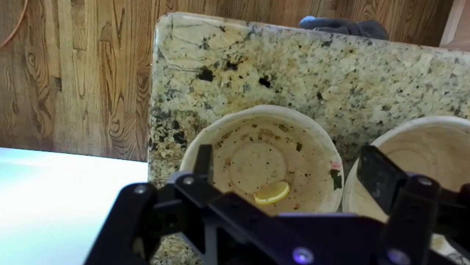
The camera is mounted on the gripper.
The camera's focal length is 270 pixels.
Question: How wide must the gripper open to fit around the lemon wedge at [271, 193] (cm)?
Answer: 2.7 cm

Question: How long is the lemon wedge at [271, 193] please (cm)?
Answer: 5.3 cm

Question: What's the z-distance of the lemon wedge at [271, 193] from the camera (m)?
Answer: 0.388 m

